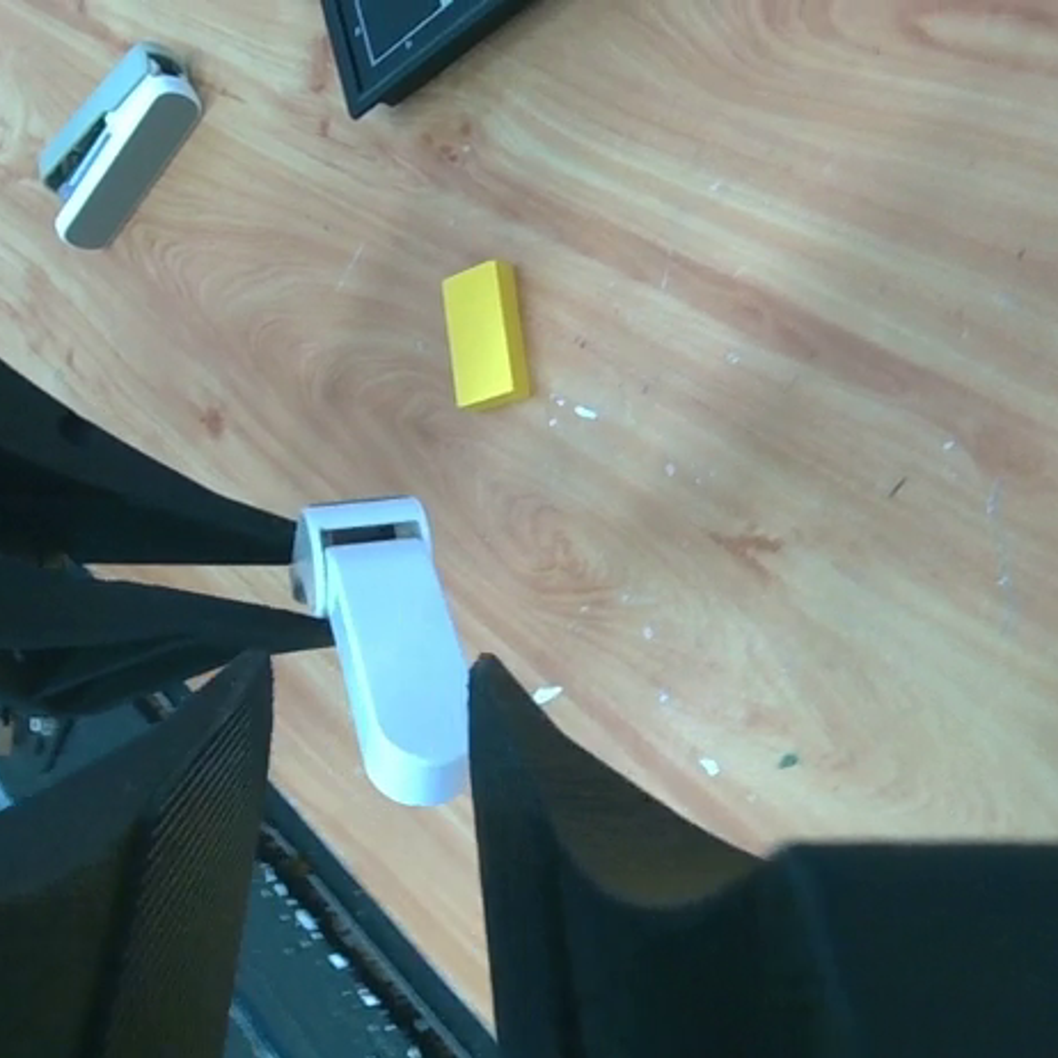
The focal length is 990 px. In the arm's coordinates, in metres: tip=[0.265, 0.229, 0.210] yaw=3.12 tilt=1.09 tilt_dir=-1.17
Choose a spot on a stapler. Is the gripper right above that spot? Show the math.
Stapler: pixel (104, 161)
Going straight down, the gripper lands at: (783, 644)
Offset right in the picture ≈ -0.314 m
Offset up in the picture ≈ 0.233 m
Picture right, in the arm's axes = (cos(yaw), sin(yaw)) = (cos(3.12), sin(3.12)) = (-1.000, 0.022)
Picture up, in the arm's axes = (-sin(yaw), cos(yaw)) = (-0.022, -1.000)
Move = offset right × picture right + offset up × picture up = -0.314 × (-1.000, 0.022) + 0.233 × (-0.022, -1.000) = (0.309, -0.240) m
New position = tip + move = (0.265, 0.229) + (0.309, -0.240) = (0.574, -0.011) m
Distance to move = √(0.309² + (-0.240)²) = 0.391 m
Lined up (within 0.02 m)? 0.391 ≥ 0.02, so no
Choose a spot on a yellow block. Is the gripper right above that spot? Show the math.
Yellow block: pixel (479, 291)
Going straight down, the gripper lands at: (783, 644)
Offset right in the picture ≈ -0.101 m
Offset up in the picture ≈ 0.127 m
Picture right, in the arm's axes = (cos(yaw), sin(yaw)) = (cos(3.12), sin(3.12)) = (-1.000, 0.022)
Picture up, in the arm's axes = (-sin(yaw), cos(yaw)) = (-0.022, -1.000)
Move = offset right × picture right + offset up × picture up = -0.101 × (-1.000, 0.022) + 0.127 × (-0.022, -1.000) = (0.098, -0.129) m
New position = tip + move = (0.265, 0.229) + (0.098, -0.129) = (0.363, 0.100) m
Distance to move = √(0.098² + (-0.129)²) = 0.162 m
Lined up (within 0.02 m)? 0.162 ≥ 0.02, so no
